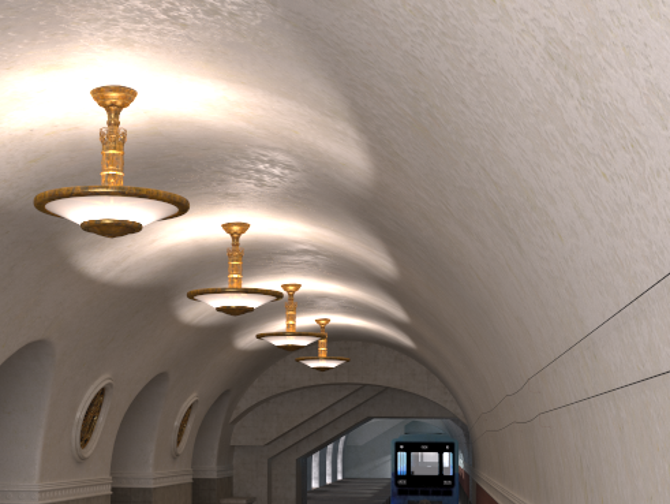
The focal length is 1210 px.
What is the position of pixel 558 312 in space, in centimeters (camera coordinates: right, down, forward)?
(102, 28, 568)

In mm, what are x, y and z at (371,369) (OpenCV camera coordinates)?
(805, 2578, 26644)

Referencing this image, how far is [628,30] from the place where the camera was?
8.91 feet

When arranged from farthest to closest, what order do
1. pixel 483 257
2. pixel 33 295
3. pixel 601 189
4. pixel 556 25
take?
pixel 33 295
pixel 483 257
pixel 601 189
pixel 556 25

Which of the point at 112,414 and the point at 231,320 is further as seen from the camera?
the point at 231,320

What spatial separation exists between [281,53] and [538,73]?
289 centimetres

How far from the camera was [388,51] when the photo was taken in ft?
16.7

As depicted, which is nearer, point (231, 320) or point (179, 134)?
point (179, 134)

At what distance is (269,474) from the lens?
93.4 feet

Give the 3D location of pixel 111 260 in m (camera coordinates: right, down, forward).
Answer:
(-2.35, 0.08, 12.59)

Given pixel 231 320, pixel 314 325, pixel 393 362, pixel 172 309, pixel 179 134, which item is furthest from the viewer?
pixel 393 362

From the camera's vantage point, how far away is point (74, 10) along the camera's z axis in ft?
21.0

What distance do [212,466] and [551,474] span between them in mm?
18384

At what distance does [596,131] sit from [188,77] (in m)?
4.42

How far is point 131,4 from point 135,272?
7.56 m

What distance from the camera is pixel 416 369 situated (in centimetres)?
2657

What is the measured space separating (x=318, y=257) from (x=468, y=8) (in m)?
10.7

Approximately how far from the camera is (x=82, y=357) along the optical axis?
576 inches

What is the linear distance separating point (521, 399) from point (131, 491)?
39.3 ft

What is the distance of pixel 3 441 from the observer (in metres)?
14.3

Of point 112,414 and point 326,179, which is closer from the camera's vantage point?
point 326,179

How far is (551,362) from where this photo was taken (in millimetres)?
6381

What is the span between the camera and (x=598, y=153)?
352cm
